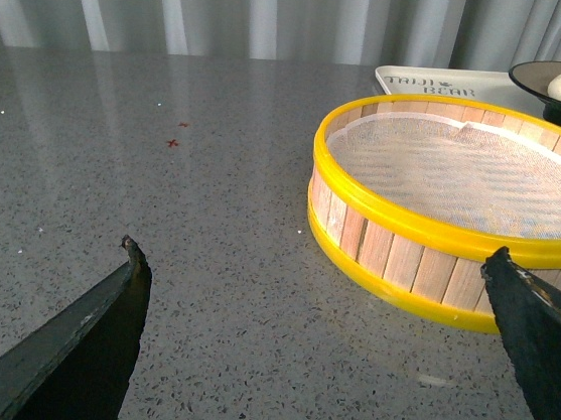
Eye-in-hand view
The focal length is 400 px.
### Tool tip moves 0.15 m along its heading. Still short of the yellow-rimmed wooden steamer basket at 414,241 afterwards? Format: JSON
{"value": false}

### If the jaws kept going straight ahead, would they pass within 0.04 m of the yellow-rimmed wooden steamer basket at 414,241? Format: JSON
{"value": false}

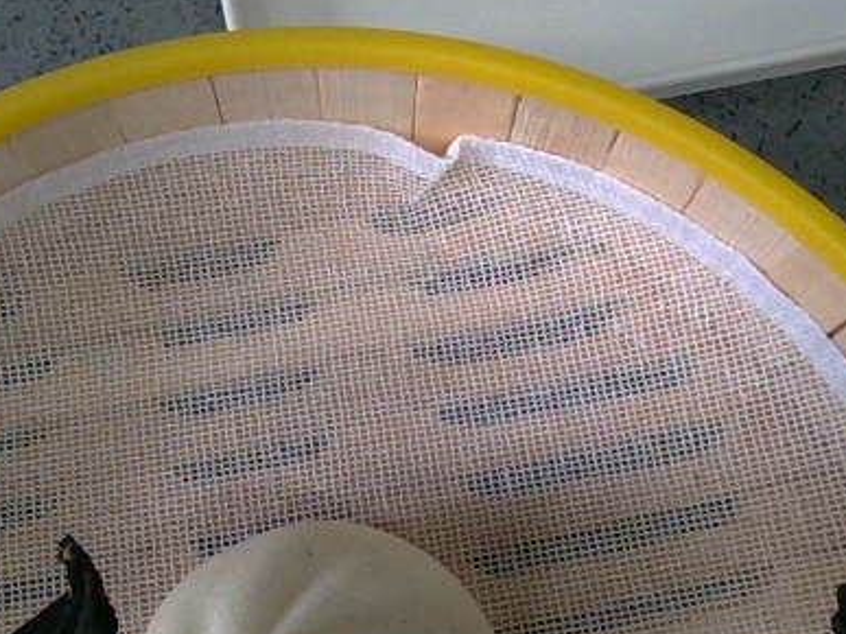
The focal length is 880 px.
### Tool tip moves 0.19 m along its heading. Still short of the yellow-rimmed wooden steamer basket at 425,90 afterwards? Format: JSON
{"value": false}

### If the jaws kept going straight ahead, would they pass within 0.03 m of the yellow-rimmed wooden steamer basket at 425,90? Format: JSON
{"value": false}

